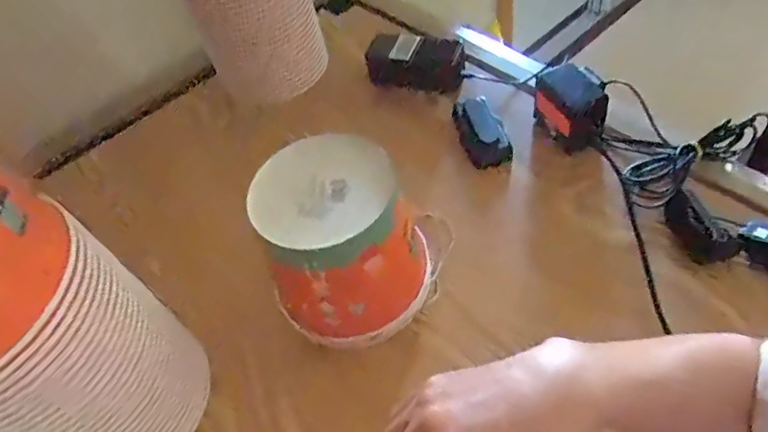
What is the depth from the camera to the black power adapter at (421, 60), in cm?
75.7
